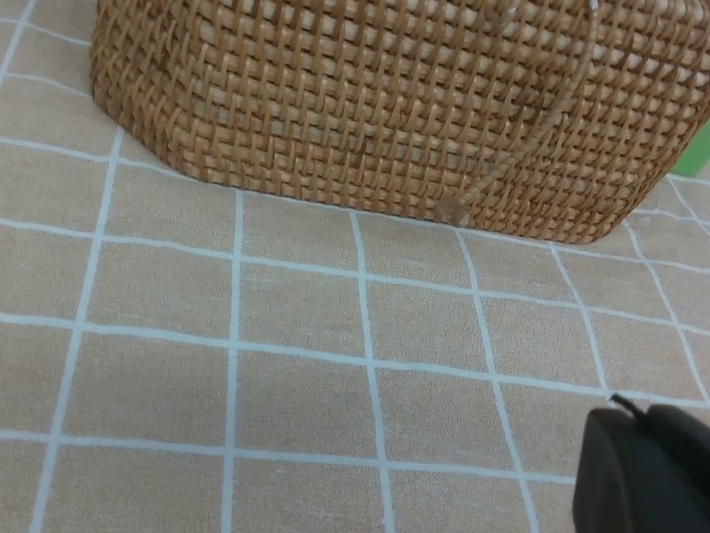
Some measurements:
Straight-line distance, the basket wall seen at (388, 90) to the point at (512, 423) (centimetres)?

12.6 cm.

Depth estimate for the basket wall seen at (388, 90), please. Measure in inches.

10.4 in.

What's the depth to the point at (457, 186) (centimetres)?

29.9 cm.

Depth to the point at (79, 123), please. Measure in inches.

11.9 in.

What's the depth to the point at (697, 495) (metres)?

0.093 m.

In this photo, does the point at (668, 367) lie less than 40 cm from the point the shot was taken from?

Yes.

